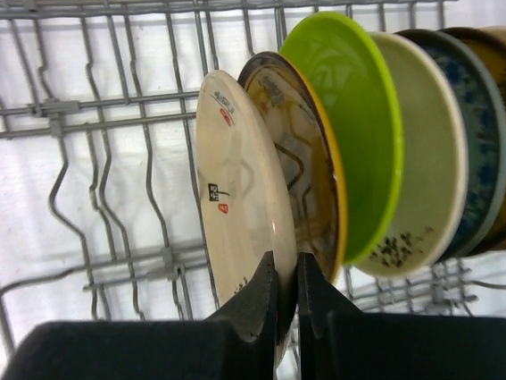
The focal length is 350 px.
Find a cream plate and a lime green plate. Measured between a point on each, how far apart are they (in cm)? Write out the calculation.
Cream plate: at (425, 221), depth: about 19.5 cm
Lime green plate: at (327, 46), depth: about 18.8 cm
Gap in the image plane: about 10.9 cm
Depth gap = 19.5 - 18.8 = 0.7 cm
Distance = sqrt(gap in the image plane^2 + depth gap^2) = sqrt(10.9^2 + 0.7^2) = 10.9 cm
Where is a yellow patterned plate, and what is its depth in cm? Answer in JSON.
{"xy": [288, 105], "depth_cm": 18.2}
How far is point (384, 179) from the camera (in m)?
0.164
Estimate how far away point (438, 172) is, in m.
0.174
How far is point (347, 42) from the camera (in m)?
0.172
